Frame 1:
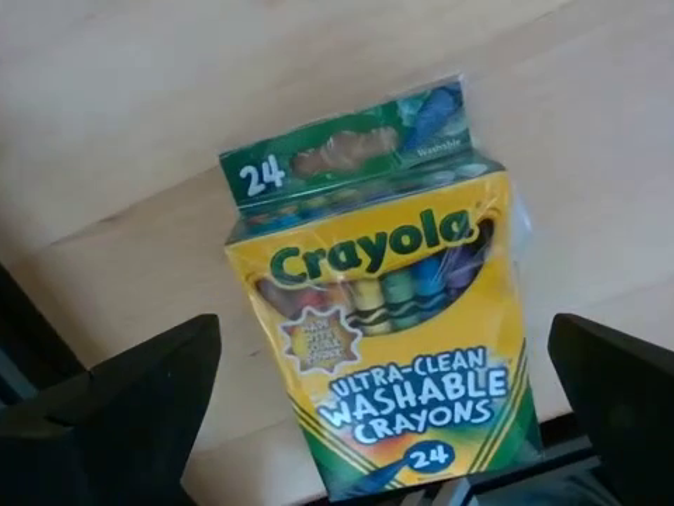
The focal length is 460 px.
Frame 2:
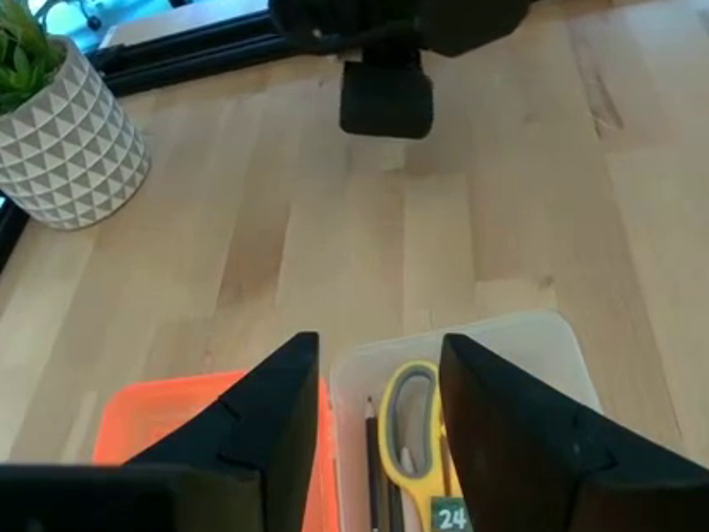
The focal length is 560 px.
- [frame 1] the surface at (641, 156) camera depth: 14.1 centimeters.
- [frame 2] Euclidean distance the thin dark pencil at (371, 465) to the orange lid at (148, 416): 13.8 centimeters.
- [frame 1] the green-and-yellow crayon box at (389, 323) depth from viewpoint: 12.7 centimeters.
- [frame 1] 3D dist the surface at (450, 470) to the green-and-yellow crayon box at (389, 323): 5.8 centimeters.
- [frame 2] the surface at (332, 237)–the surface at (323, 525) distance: 20.5 centimeters.
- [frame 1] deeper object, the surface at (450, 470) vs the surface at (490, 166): The surface at (450, 470).
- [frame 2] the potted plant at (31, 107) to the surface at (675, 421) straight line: 48.0 centimeters.
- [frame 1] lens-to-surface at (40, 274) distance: 15.3 centimeters.
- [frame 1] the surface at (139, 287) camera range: 15.6 centimeters.
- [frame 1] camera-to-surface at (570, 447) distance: 18.4 centimeters.
